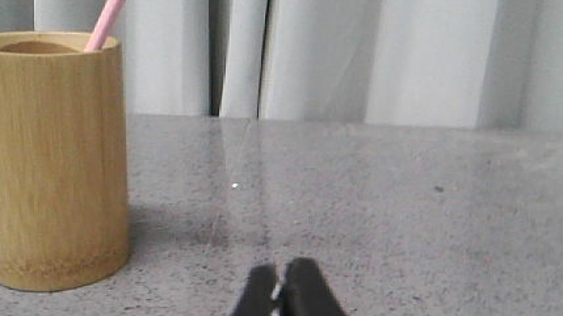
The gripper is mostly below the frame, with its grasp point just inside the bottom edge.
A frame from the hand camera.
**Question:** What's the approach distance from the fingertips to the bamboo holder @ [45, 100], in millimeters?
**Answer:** Approximately 201mm

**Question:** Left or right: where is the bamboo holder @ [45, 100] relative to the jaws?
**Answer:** Left

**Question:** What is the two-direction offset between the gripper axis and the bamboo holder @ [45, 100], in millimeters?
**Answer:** 118mm to the left / 24mm down

